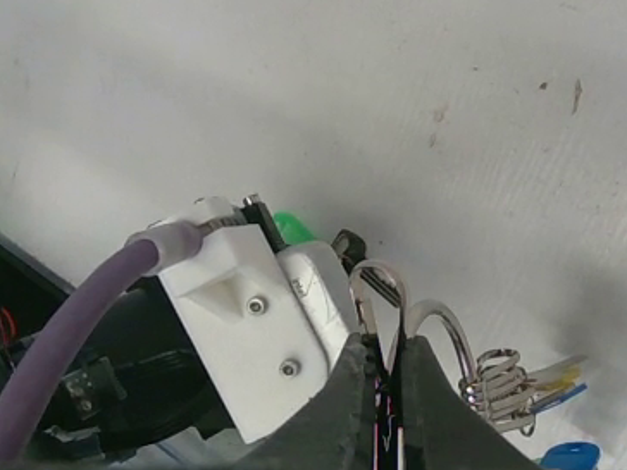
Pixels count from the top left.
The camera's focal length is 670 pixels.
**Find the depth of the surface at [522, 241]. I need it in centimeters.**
around 30.8 cm

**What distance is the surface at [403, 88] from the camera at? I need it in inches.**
around 13.5 in

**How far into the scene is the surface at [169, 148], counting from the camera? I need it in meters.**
around 0.436 m

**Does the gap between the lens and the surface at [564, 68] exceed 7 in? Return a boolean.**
true

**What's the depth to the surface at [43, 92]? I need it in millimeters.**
around 504 mm

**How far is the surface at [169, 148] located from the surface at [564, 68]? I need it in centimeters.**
around 24.6 cm

